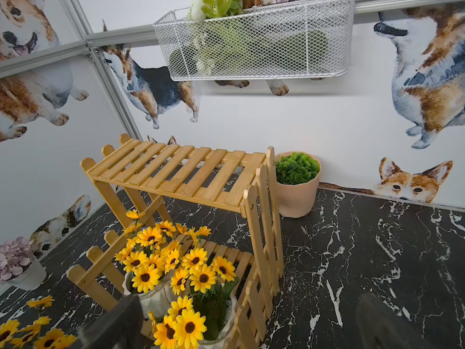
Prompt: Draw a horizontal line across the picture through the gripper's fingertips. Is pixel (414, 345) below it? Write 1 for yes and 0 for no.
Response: 1.

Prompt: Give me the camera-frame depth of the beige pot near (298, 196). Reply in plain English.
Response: 52.3 centimetres from the camera.

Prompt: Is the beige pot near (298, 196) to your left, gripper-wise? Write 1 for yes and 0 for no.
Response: 0

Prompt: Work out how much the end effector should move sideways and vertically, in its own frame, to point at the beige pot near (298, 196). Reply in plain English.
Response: Go 10.9 centimetres right and 18.0 centimetres down.

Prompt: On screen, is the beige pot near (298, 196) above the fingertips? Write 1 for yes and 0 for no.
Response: 1.

